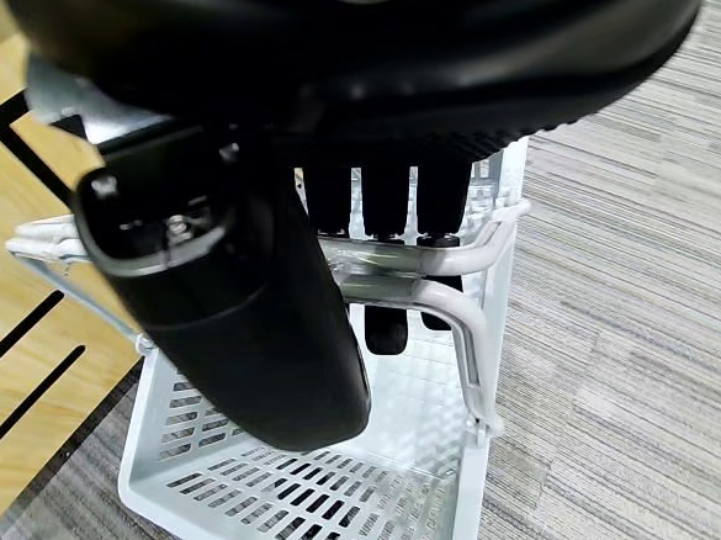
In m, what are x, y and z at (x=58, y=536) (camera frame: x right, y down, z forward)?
(-0.484, 0.428, 0.567)

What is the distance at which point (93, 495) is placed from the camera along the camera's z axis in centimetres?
58.9

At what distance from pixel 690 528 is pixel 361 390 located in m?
0.670

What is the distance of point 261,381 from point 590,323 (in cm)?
73.5

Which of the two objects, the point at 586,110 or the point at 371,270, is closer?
the point at 586,110

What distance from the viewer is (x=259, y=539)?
26.4cm

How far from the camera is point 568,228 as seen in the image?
788mm

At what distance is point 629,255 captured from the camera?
28.94 inches

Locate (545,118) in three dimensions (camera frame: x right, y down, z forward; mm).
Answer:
(31, -25, 63)

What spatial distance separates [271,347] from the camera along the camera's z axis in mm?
66

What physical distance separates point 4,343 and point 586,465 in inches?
29.77

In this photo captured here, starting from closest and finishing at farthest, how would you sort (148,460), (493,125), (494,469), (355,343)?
(493,125), (355,343), (148,460), (494,469)

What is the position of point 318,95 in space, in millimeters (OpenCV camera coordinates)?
(-6, -24, 52)

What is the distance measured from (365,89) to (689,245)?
0.938 metres

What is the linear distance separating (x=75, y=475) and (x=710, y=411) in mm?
1000

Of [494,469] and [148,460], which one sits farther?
[494,469]

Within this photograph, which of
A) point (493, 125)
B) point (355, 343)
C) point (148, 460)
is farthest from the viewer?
point (148, 460)

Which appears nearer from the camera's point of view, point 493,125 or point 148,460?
point 493,125

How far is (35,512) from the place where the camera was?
554 mm

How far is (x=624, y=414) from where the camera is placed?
1.874 feet

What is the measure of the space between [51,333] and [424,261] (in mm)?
513

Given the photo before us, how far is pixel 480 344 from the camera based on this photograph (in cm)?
10.7

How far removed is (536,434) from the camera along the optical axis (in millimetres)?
567
